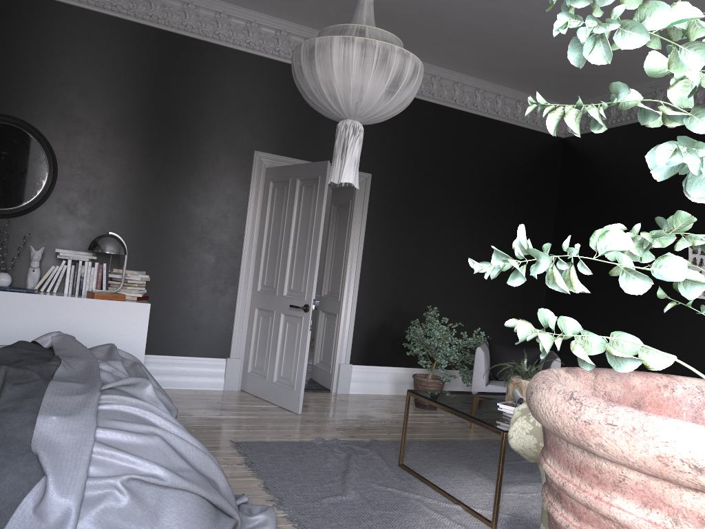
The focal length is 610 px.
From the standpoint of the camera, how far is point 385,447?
4.88m

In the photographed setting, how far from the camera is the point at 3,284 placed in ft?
17.0

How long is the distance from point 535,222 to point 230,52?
4.40 metres

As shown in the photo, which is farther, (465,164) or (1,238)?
(465,164)

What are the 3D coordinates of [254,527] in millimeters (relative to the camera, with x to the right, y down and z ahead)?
(-483, 1233, 3004)

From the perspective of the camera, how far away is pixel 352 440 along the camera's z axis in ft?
16.4

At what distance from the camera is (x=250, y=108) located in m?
6.39

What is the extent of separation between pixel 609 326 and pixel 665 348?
77 cm

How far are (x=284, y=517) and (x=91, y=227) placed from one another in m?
3.74

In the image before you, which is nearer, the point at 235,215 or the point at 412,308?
the point at 235,215

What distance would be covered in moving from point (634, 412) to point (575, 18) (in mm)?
293

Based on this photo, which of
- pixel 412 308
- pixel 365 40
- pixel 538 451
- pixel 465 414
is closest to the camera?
pixel 538 451

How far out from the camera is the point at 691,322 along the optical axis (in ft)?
20.6

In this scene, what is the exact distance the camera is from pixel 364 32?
3355mm

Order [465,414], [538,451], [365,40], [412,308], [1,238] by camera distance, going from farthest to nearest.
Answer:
1. [412,308]
2. [1,238]
3. [465,414]
4. [365,40]
5. [538,451]

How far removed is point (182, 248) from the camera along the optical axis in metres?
6.16

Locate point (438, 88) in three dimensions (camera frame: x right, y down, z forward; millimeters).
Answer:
(1033, -2249, 7299)

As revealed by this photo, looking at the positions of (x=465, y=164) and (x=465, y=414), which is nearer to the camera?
(x=465, y=414)

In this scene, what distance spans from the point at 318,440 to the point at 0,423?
285 cm

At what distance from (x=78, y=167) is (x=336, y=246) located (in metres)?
2.98

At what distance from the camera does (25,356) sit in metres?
3.17

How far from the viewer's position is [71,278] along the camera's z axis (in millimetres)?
5435

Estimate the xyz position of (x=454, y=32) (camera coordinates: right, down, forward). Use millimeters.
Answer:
(1035, -2469, 6179)
